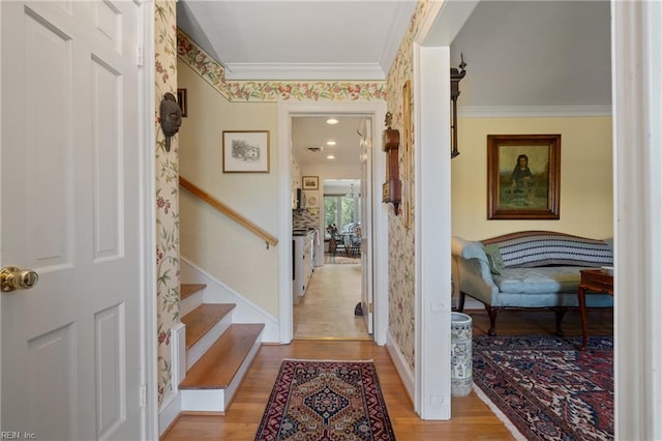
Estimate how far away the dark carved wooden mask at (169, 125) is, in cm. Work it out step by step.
Edges: (169, 92), (169, 151)
Actual size ~ 30.1 cm
Size in the image = 151 - 92 = 59 px
Focal length ~ 310 px
Distance from the camera = focal length * actual size / size in the image = 310 * 30.1 / 59 = 158.2 cm
